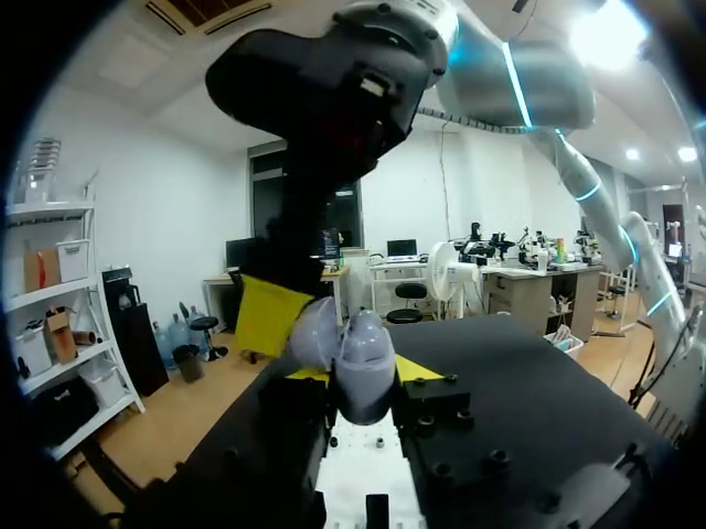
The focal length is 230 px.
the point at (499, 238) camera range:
5.5 feet
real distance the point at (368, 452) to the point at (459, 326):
1.6 feet
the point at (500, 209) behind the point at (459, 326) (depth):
5.7 feet
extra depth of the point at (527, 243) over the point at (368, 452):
6.2 feet
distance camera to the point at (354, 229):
9.8 feet
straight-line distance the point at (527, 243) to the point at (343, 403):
9.0 feet
